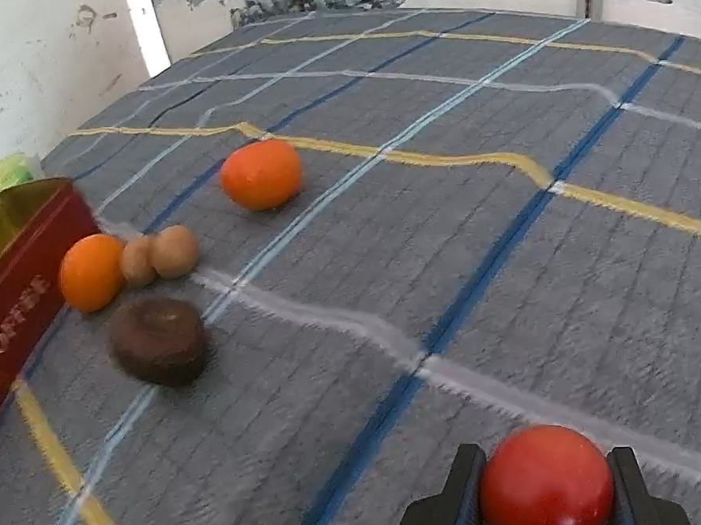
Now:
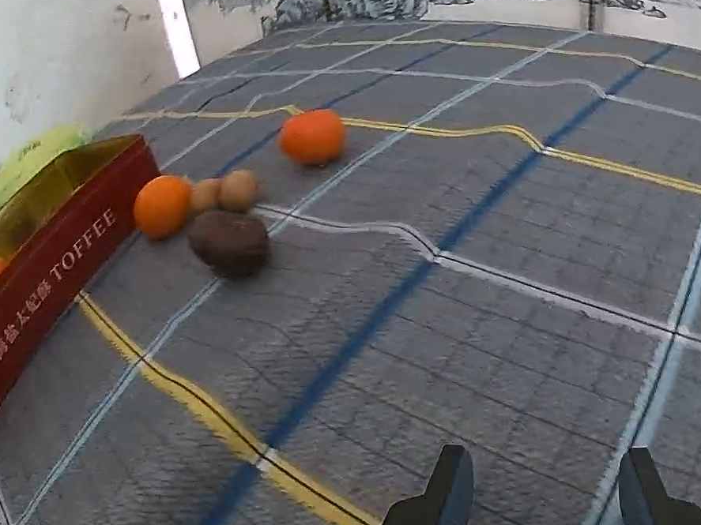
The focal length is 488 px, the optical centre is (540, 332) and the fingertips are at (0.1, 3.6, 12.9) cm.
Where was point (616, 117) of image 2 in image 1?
[635, 135]
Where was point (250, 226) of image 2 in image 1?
[178, 322]
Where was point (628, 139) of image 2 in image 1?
[654, 168]
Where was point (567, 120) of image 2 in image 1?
[577, 140]
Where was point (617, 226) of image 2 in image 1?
[655, 308]
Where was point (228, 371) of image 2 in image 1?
out of view
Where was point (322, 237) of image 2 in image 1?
[272, 328]
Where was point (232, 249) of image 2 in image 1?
[155, 359]
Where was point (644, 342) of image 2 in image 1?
out of view
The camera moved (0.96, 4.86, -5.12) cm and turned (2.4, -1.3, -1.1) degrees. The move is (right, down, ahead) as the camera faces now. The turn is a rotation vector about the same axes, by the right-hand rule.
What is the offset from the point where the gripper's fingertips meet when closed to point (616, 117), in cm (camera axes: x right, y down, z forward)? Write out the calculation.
In image 1: (635, 135)
Lens distortion: too large to triangulate
Estimated depth ≈ 30.9 cm
Right of the camera ≈ 5.2 cm
Down from the camera ≈ -14.8 cm
From the fingertips = (right, down, depth) − fingertips = (5.2, -14.8, 30.9) − (0.1, 3.6, 12.9) = (5.1, -18.4, 18.0) cm
Is that point where the fingertips would close? no
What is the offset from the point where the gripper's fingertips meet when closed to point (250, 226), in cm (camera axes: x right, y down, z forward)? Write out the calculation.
In image 1: (178, 322)
Lens distortion: too large to triangulate
Estimated depth ≈ 19.4 cm
Right of the camera ≈ -13.5 cm
Down from the camera ≈ -4.9 cm
From the fingertips = (right, down, depth) − fingertips = (-13.5, -4.9, 19.4) − (0.1, 3.6, 12.9) = (-13.6, -8.5, 6.5) cm
Is that point where the fingertips would close? no
